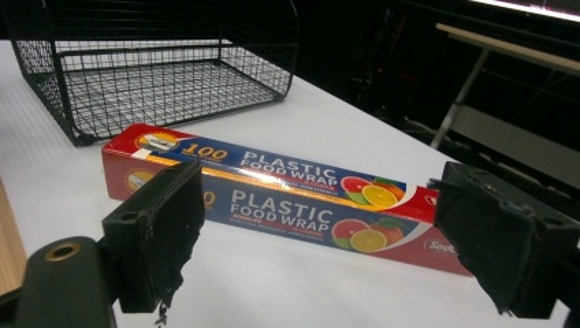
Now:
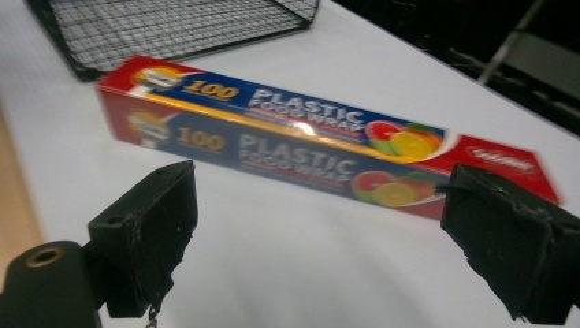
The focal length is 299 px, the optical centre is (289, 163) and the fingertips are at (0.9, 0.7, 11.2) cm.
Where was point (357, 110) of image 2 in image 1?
[332, 167]
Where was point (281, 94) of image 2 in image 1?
[265, 156]
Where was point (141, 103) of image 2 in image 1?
[143, 163]
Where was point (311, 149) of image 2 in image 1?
[294, 201]
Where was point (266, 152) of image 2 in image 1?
[254, 205]
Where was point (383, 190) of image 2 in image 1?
[359, 237]
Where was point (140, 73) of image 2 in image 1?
[142, 138]
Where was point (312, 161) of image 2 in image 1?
[296, 213]
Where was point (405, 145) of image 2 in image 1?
[375, 196]
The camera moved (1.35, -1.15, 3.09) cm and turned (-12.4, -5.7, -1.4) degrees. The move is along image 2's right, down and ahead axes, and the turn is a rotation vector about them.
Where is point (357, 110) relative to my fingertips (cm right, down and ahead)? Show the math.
Match in image 1: (332, 167)
Lens distortion: small
Corrected for the turn = (332, 167) rotated by (12.4, 5.7, 1.4) degrees = (365, 102)
Disparity in x = 365 − 357 = 8 px, too small to triangulate
Depth by eye ≈ 24.0 cm
Right of the camera = (x − centre x) × depth / focal length = (357 − 289) × 24.0 / 299 = 5.5 cm
Down from the camera = (y − centre y) × depth / focal length = (110 − 163) × 24.0 / 299 = -4.3 cm
From the fingertips = (right, down, depth) − fingertips = (5.5, -4.3, 24.0) − (0.9, 0.7, 11.2) = (4.6, -5.0, 12.8) cm
Between the fingers? no
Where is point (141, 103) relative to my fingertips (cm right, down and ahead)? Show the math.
Match in image 1: (143, 163)
Lens distortion: small
Corrected for the turn = (143, 163) rotated by (12.4, 5.7, 1.4) degrees = (176, 95)
Disparity in x = 176 − 141 = 35 px
Pixels from centre = 176 − 289 = -113 px
Depth = (focal length × move right − pixels from centre × move ahead) / disparity = (299 × 1.35 − (-113) × 3.09) / 35 = (403.65 − (-349.17)) / 35 = 752.82 / 35 = 21.5 cm
Right of the camera = (x − centre x) × depth / focal length = (141 − 289) × 21.5 / 299 = -10.6 cm
Down from the camera = (y − centre y) × depth / focal length = (103 − 163) × 21.5 / 299 = -4.3 cm
From the fingertips = (right, down, depth) − fingertips = (-10.6, -4.3, 21.5) − (0.9, 0.7, 11.2) = (-11.5, -5.0, 10.3) cm
Between the fingers? no
